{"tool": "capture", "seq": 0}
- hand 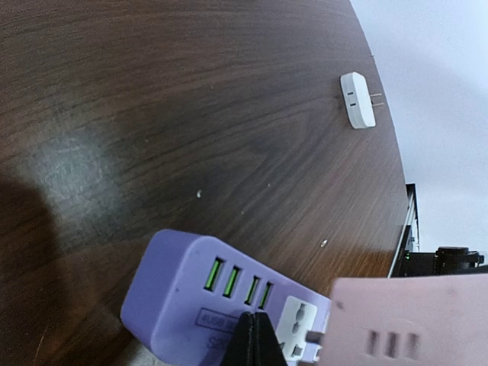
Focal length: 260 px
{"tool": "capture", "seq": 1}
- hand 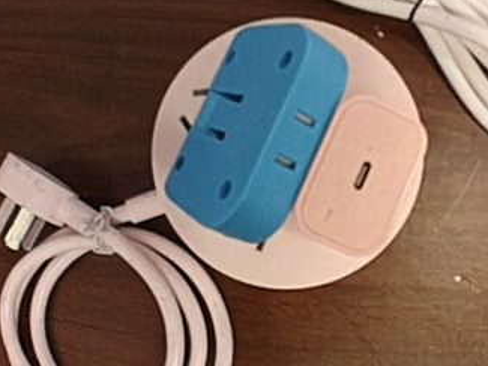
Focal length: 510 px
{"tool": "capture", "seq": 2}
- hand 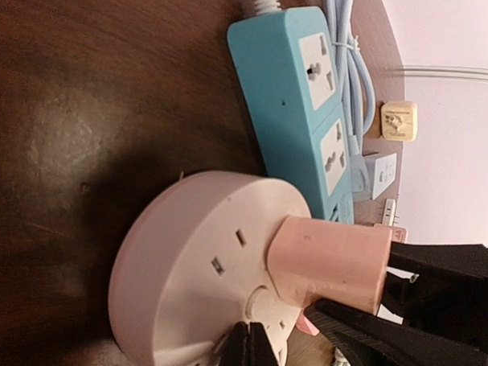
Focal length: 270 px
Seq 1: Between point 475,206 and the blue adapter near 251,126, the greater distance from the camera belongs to point 475,206.
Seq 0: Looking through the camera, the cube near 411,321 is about 6 cm away.
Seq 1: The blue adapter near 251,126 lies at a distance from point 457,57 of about 11 cm.
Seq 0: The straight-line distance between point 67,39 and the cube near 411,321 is 16 cm.
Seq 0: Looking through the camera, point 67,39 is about 8 cm away.
